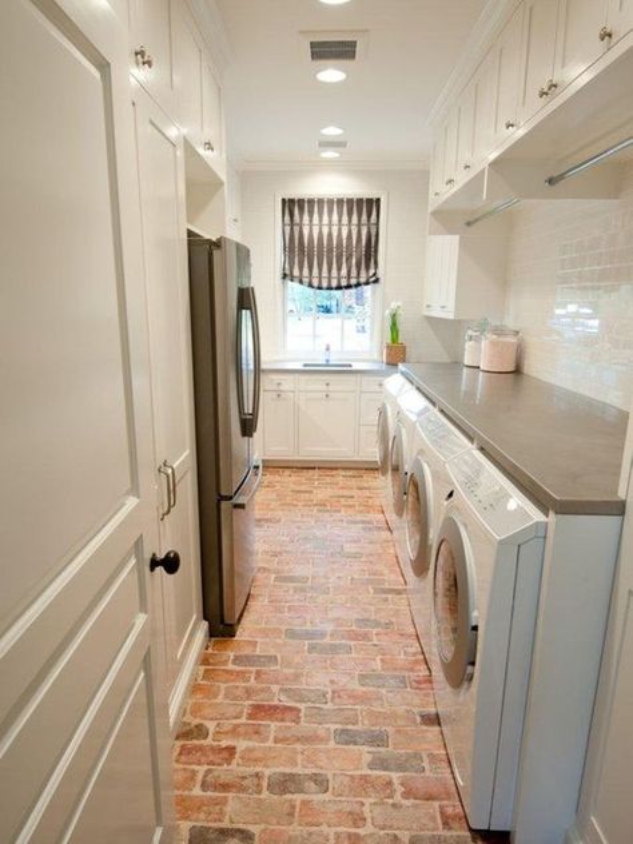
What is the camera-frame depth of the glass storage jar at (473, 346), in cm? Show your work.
Edges: (473, 328), (471, 367)
True span across the view ≈ 27.6 cm
Span in the image = √((473 − 471)² + (367 − 328)²) = 39 px
Focal length ≈ 510 px
Distance from the camera = focal length × true span ÷ span in the image = 510 × 27.6 ÷ 39 = 360.9 cm
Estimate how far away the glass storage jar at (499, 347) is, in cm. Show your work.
Edges: (500, 327), (500, 373)
True span across the view ≈ 29.4 cm
Span in the image = 373 − 327 = 46 px
Distance from the camera = focal length × true span ÷ span in the image = 510 × 29.4 ÷ 46 = 326.0 cm
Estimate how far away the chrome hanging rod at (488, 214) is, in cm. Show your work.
Edges: (464, 226), (518, 199)
True span across the view ≈ 35.3 cm
Span in the image = √((518 − 464)² + (226 − 199)²) = 60 px
Distance from the camera = focal length × true span ÷ span in the image = 510 × 35.3 ÷ 60 = 300.1 cm
